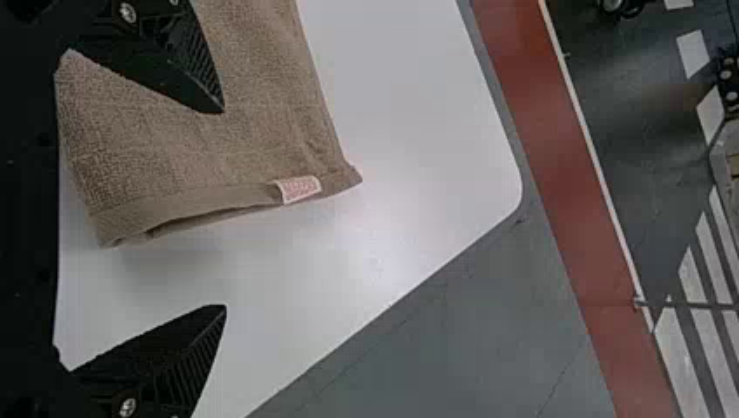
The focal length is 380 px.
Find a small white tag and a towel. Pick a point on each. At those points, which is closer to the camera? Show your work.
Small white tag: at (298, 187), depth ≈ 24.3 cm
Towel: at (178, 169), depth ≈ 21.7 cm
Compare the depths: 21.7 < 24.3
Closer: towel
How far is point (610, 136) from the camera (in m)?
2.91
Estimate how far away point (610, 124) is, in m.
2.96
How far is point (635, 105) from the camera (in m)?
3.44
